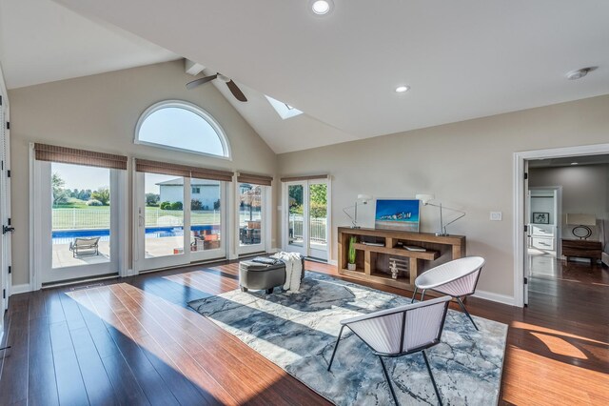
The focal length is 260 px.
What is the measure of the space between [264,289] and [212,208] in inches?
113

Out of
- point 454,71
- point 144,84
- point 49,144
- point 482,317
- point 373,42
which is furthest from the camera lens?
point 144,84

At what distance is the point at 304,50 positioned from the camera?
2.27m

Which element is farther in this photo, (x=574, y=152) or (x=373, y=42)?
(x=574, y=152)

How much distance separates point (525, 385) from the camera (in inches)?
77.2

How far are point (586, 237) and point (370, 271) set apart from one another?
588 cm

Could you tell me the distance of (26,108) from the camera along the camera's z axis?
12.3 feet

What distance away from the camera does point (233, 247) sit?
6184 millimetres

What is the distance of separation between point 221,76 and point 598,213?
884cm

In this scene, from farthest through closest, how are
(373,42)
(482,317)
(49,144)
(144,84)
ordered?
1. (144,84)
2. (49,144)
3. (482,317)
4. (373,42)

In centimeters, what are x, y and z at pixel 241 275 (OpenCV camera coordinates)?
(-93, 107, 385)

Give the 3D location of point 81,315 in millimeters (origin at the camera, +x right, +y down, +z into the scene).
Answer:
(-2588, 1308, 3039)

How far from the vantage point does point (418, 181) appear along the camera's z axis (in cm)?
455

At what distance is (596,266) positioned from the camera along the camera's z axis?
574 cm

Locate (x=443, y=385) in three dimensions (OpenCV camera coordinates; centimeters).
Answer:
(102, 134, 192)

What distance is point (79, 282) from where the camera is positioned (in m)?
4.25

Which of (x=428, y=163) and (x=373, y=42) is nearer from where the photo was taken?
(x=373, y=42)

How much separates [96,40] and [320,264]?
514cm

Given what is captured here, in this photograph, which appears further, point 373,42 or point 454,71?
point 454,71

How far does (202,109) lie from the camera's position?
223 inches

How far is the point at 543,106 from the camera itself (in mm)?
3418

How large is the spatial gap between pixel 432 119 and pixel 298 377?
153 inches

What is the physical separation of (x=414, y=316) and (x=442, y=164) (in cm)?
334
